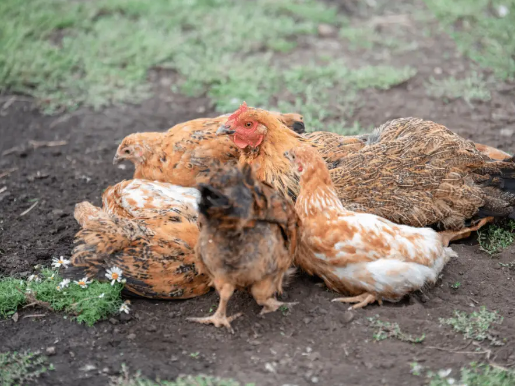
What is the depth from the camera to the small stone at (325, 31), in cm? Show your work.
Edges: (317, 30), (336, 30)
Real size across the view ≈ 29.0 cm
Size in pixels = 336 − 317 = 19 px
Focal length ≈ 580 px
Distance = focal length × real size / size in pixels = 580 × 29.0 / 19 = 885.3 cm
